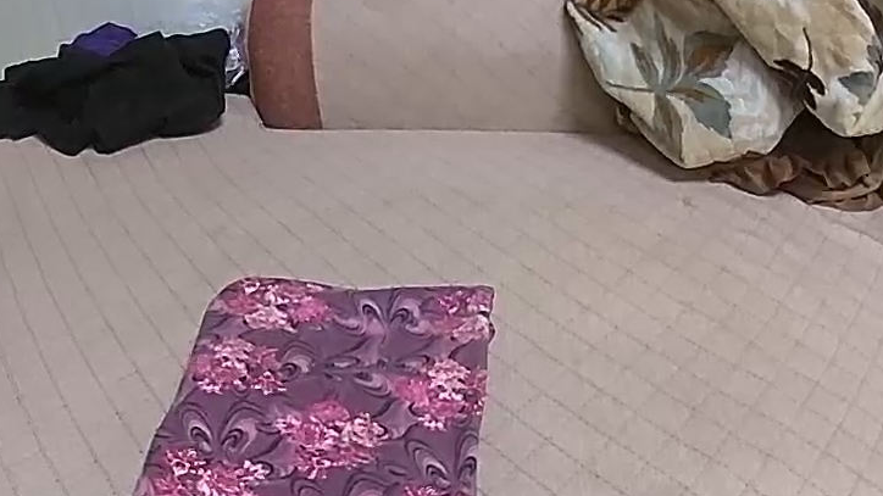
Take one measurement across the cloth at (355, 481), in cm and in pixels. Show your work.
Actual size ~ 21.4 cm
Opposite edges: (144, 468), (474, 489)
Size in the image = sqrt((474 - 144)**2 + (489 - 468)**2) = 331 px
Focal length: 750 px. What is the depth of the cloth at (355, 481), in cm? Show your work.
Distance = focal length * actual size / size in the image = 750 * 21.4 / 331 = 48.5 cm
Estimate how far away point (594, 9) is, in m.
0.810
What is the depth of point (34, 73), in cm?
98.9
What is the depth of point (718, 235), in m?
0.699
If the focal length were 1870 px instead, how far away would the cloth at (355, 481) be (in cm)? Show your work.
Distance = focal length * actual size / size in the image = 1870 * 21.4 / 331 = 120.9 cm
